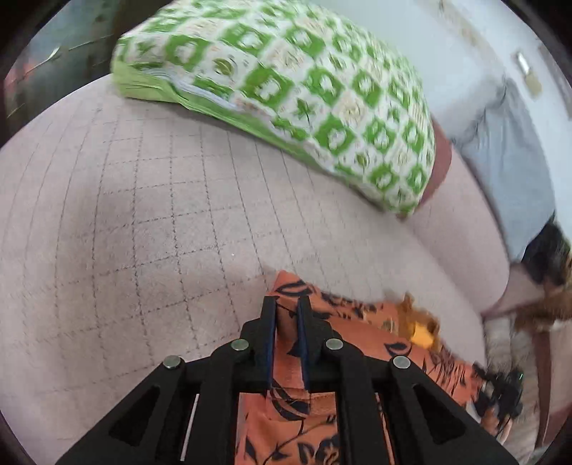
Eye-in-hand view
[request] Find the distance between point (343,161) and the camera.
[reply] 9.6 inches
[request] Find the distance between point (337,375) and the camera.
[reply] 2.5 inches
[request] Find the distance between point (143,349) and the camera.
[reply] 4.0 inches
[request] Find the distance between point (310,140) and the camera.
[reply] 8.7 inches
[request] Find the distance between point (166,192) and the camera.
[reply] 6.1 inches
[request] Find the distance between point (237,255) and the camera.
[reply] 6.6 inches
